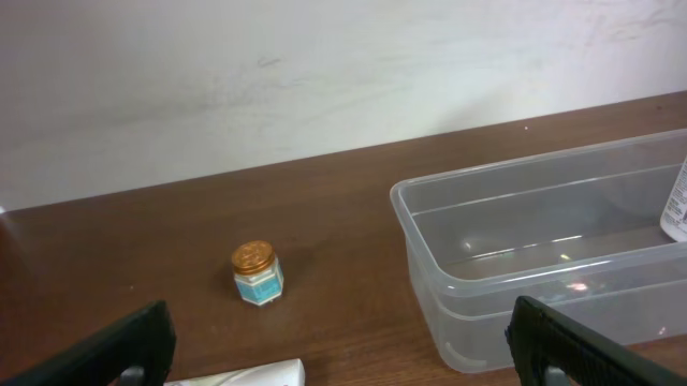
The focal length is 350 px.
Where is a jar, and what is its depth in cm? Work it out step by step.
Location: (259, 278)
Endpoints: (247, 242), (266, 301)
Size in pixels = sqrt((266 - 247)^2 + (301 - 242)^2) = 62 px
Physical size: about 5.8 cm
Depth = focal length * physical size / size in pixels = 350 * 5.8 / 62 = 32.7 cm
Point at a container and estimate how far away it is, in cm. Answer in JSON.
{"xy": [535, 226], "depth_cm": 33.8}
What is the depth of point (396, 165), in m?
0.55
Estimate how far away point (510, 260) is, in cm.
33.9
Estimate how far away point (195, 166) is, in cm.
60.5
